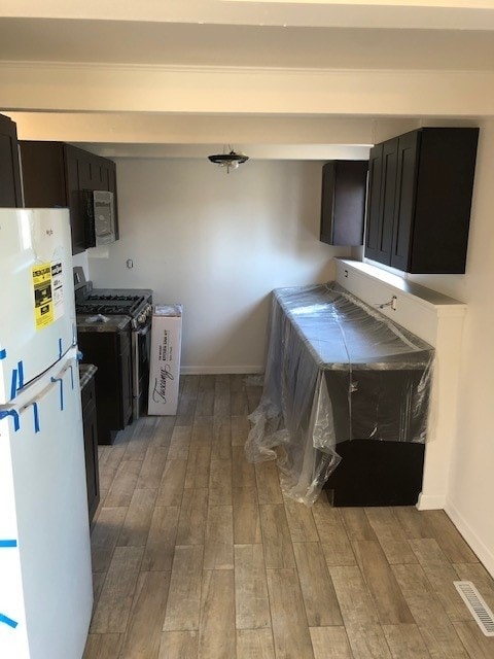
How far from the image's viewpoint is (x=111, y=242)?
4.75 metres

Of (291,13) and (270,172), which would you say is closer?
(291,13)

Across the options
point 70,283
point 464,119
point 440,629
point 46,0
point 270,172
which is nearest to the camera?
point 46,0

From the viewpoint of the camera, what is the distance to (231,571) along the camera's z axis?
2.57m

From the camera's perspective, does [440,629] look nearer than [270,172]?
Yes

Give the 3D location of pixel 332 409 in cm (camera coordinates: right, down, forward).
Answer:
(48, 45, 291)

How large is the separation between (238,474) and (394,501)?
1039 millimetres

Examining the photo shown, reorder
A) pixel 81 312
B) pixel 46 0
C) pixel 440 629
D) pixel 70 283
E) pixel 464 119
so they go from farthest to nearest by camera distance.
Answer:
pixel 81 312 > pixel 464 119 > pixel 440 629 > pixel 70 283 > pixel 46 0

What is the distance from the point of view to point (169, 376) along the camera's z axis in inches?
179

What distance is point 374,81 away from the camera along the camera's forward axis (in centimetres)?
218

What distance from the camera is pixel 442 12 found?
129 cm

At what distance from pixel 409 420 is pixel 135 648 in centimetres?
181

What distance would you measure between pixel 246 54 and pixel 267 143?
176 centimetres

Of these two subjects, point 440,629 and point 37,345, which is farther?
point 440,629

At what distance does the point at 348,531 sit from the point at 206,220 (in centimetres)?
341

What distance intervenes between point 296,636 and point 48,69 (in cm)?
257

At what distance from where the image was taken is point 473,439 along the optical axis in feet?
9.10

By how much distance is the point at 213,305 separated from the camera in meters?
5.46

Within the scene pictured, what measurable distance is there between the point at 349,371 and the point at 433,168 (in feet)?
3.85

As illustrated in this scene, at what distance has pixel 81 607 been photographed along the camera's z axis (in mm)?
2027

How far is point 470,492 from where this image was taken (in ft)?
9.19

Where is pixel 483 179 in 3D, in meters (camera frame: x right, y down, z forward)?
(1.21, -0.77, 2.64)

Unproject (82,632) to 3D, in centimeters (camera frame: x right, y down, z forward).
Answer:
(-65, 120, 204)
